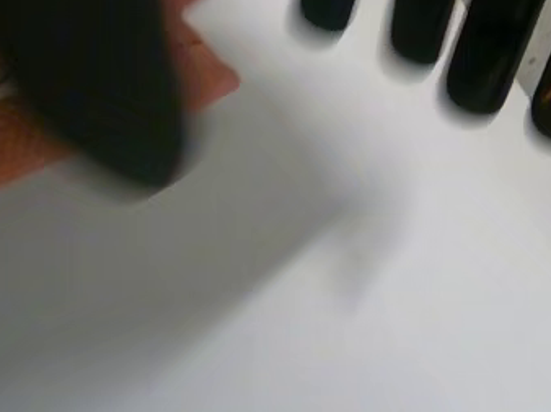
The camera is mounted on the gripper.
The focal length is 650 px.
Prompt: I want to know how far pixel 380,21 is from the camera. Report lengths in centimetres.
Response: 31.3 centimetres

Prompt: what's the gap in depth from pixel 287,232 to pixel 462,245
Report lengths in centimetres.
Response: 7.5 centimetres

Prompt: Depth of pixel 542,261 minus depth of pixel 333,189? Report lengths in centimetres.
Response: 11.1 centimetres

Prompt: Between pixel 302,46 and pixel 310,274, what's closest to the camera?
Response: pixel 310,274

Prompt: Find the distance between pixel 310,274 and pixel 462,245. Report lengths in centimetres.
Response: 10.0 centimetres

